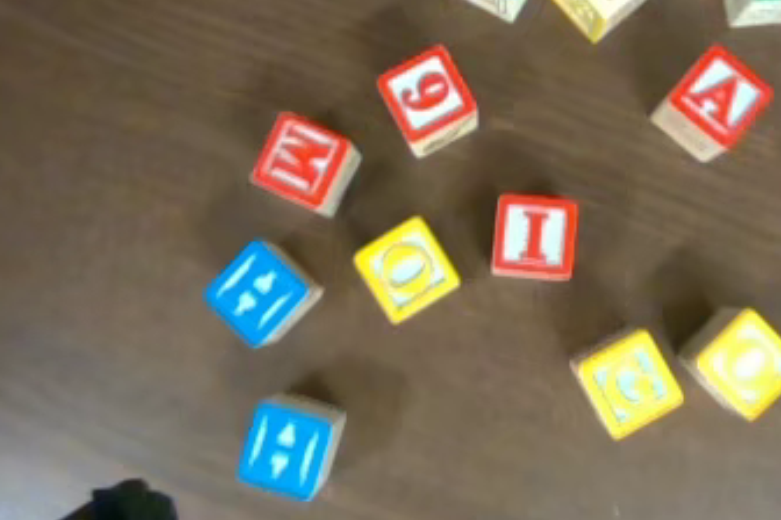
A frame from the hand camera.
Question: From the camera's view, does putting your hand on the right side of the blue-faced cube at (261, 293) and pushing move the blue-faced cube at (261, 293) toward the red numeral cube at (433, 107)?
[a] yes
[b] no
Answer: [b] no

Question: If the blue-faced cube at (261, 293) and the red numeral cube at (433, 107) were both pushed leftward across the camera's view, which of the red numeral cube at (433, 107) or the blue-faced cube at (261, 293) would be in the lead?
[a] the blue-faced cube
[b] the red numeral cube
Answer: [a] the blue-faced cube

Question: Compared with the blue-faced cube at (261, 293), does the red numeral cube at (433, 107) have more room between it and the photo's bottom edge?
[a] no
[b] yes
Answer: [b] yes

